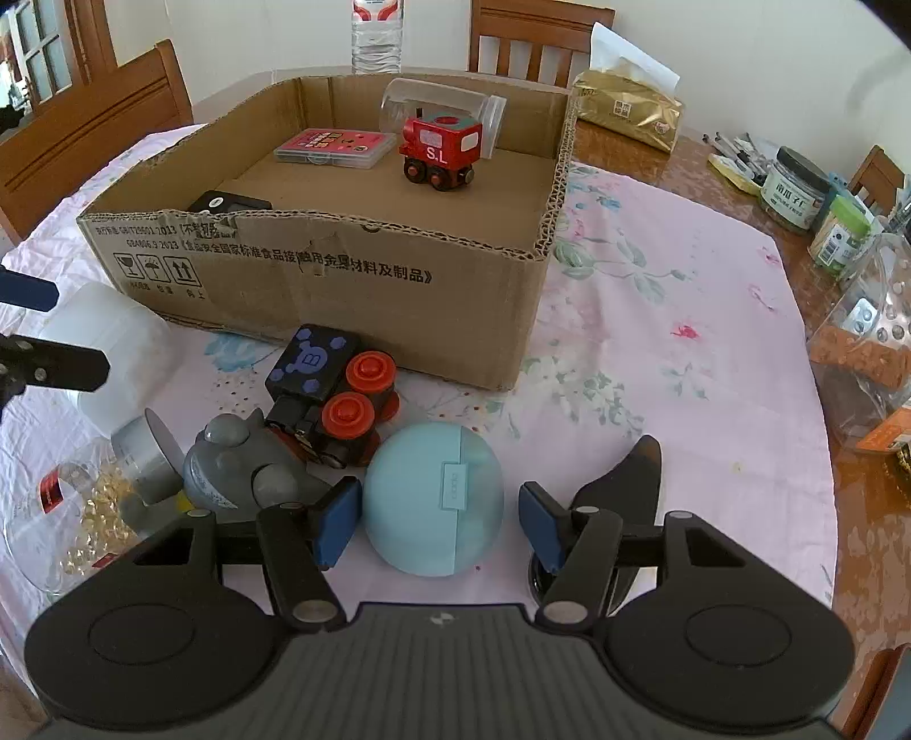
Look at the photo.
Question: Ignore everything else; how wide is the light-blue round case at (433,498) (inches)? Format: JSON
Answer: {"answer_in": 1.8}

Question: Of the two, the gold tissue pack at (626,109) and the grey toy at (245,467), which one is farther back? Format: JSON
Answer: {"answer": "gold tissue pack"}

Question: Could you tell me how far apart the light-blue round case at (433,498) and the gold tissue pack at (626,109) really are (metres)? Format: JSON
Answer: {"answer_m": 0.470}

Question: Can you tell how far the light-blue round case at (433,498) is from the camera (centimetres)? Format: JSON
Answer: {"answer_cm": 12.7}

